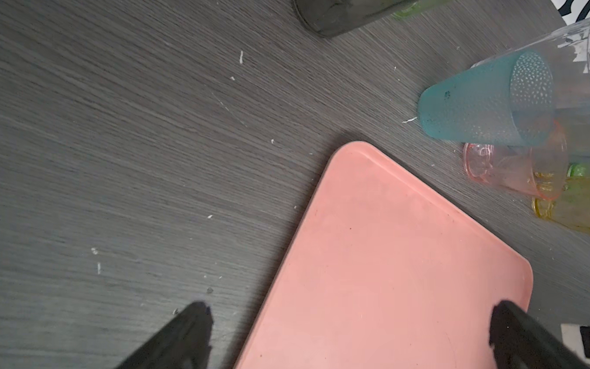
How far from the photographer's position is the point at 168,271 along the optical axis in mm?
236

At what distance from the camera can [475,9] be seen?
33.6 cm

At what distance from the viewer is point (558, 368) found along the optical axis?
60mm

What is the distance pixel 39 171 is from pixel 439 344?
401 mm

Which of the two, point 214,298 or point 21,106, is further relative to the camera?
point 214,298

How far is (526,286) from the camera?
41.4cm

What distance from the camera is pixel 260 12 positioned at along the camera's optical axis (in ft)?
0.790

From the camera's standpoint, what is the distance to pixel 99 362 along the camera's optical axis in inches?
8.96

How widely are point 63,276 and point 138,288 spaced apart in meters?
0.040

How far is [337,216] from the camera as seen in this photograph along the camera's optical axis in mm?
280

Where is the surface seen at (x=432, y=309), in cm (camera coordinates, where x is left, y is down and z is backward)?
(-16.5, 13.9, -33.9)

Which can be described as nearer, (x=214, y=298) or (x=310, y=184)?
(x=214, y=298)

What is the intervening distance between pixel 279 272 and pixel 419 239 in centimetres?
16.7

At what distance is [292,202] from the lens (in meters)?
0.265

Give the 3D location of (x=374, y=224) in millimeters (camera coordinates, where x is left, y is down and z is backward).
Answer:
(-83, 38, -298)

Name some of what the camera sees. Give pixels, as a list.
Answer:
- teal glass (481, 105)

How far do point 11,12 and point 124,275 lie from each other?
0.528 feet

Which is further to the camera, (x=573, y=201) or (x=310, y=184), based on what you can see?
(x=573, y=201)
